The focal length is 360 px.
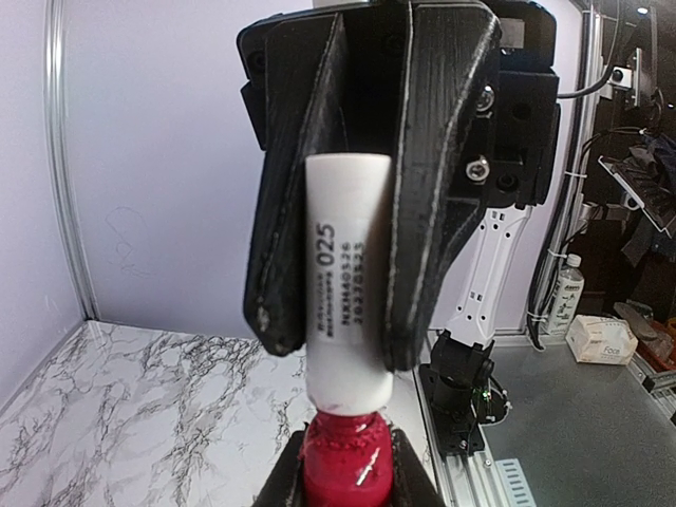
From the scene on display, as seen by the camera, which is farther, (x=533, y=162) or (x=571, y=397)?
(x=571, y=397)

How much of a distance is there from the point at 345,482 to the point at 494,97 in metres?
0.094

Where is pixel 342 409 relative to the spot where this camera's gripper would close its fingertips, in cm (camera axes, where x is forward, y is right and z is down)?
(-3.4, -0.1, -2.7)

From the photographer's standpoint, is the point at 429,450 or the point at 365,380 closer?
the point at 365,380

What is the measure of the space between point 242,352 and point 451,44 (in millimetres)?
640

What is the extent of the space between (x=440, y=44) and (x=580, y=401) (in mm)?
684

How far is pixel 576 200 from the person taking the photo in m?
0.585

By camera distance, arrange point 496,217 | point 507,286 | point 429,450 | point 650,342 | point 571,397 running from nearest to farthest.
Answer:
point 496,217 → point 429,450 → point 571,397 → point 507,286 → point 650,342

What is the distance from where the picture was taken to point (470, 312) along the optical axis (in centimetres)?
43.1

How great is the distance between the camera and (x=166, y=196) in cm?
60.4

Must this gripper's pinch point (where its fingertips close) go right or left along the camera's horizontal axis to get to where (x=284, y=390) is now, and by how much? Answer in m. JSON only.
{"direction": "left", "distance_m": 0.098}

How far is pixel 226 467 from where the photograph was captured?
1.309 ft

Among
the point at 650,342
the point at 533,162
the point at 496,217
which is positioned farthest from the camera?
the point at 650,342

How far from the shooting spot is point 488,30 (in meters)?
0.063

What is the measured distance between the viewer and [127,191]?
59.7cm

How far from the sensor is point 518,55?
86 mm

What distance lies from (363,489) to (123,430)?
0.534m

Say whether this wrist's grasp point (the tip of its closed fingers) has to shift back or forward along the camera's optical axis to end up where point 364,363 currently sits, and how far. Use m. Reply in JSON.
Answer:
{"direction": "back", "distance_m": 0.036}

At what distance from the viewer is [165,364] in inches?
22.40

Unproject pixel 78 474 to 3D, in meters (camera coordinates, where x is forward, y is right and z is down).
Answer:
(0.331, -0.363, 0.292)

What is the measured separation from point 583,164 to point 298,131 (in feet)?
2.280

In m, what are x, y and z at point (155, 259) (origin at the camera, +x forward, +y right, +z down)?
(0.655, -0.383, -0.002)

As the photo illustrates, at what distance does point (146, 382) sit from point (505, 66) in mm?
637

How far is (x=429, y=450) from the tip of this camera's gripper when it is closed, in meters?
0.431

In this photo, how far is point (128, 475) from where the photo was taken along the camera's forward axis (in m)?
0.354

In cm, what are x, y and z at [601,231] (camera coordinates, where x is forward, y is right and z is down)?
(107.1, 93.9, -10.4)

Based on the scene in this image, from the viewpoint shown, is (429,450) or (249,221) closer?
(429,450)
